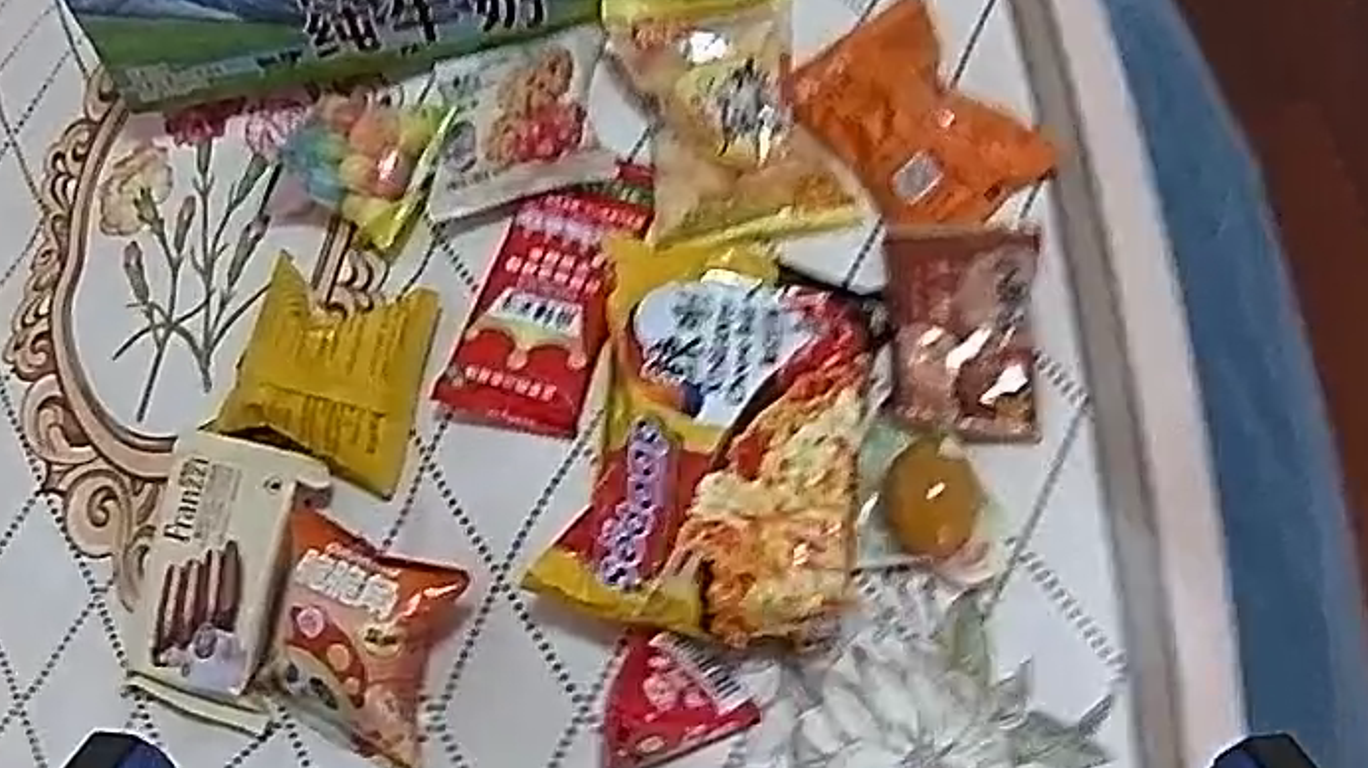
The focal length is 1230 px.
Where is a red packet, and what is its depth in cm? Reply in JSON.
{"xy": [672, 701], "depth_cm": 38.6}
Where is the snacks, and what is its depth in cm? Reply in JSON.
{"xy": [640, 337], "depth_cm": 45.5}
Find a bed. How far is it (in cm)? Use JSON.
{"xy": [1174, 155], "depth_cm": 48.2}
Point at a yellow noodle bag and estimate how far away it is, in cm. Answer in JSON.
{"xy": [719, 476], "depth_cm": 42.2}
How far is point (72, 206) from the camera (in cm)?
55.5
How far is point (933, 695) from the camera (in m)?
0.419
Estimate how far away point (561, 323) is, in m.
0.476
